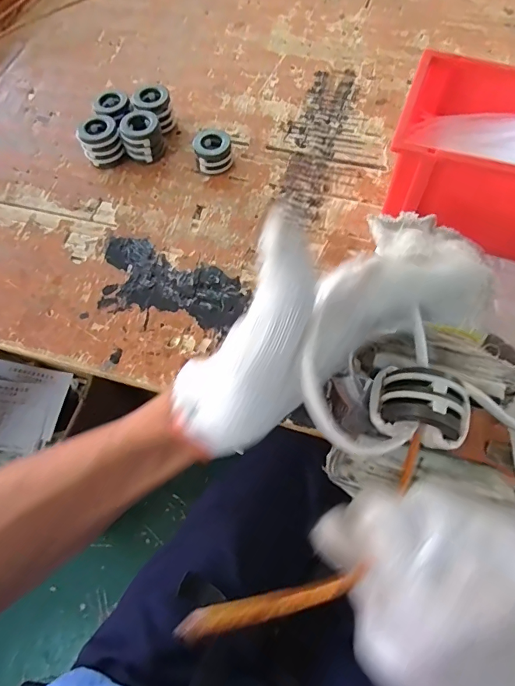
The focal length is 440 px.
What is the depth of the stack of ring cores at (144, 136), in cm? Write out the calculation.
Opposite edges: (141, 110), (141, 162)
Physical span ≈ 6.4 cm
Apparent span = 162 - 110 = 52 px
Depth = focal length × physical span / apparent span = 440 × 6.4 / 52 = 54.2 cm
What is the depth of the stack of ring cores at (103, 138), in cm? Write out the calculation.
Opposite edges: (92, 117), (113, 165)
Physical span ≈ 6.4 cm
Apparent span = √((113 - 92)² + (165 - 117)²) = 52 px
Depth = focal length × physical span / apparent span = 440 × 6.4 / 52 = 54.2 cm
